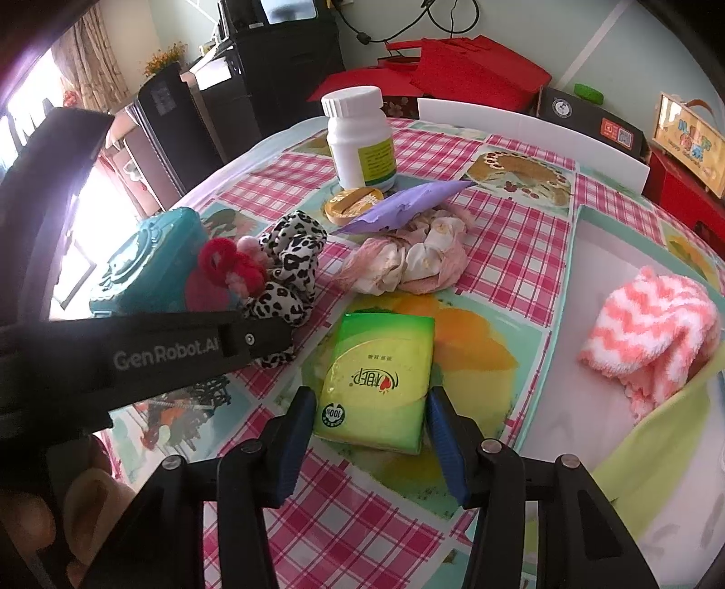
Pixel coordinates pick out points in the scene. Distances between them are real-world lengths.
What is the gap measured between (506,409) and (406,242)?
0.11 m

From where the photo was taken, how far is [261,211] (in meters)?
0.26

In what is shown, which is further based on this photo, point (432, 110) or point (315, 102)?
point (315, 102)

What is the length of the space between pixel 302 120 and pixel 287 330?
2.250 ft

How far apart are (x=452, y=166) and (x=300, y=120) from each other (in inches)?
21.04

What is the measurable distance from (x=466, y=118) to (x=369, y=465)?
1.598 feet

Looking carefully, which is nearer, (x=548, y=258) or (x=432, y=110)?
(x=548, y=258)

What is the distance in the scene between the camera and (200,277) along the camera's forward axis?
0.14 m

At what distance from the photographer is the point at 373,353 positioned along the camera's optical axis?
12.5 centimetres

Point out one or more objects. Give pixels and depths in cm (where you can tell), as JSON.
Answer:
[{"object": "green tissue pack", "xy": [381, 381], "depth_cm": 11.7}, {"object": "white tray", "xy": [603, 254], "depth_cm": 15.8}, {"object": "pink chevron sock", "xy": [653, 326]}]

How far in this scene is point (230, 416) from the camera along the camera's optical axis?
0.14 meters

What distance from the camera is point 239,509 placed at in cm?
4.9

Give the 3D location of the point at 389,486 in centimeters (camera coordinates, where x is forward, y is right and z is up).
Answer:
(11.3, 1.0, -7.7)

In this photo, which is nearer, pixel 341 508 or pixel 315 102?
pixel 341 508

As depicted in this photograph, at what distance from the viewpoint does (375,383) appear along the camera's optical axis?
0.382ft

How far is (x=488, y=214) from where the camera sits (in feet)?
0.68

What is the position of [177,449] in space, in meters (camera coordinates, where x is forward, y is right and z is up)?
(0.132, -0.121, -0.083)

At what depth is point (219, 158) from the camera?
572 millimetres
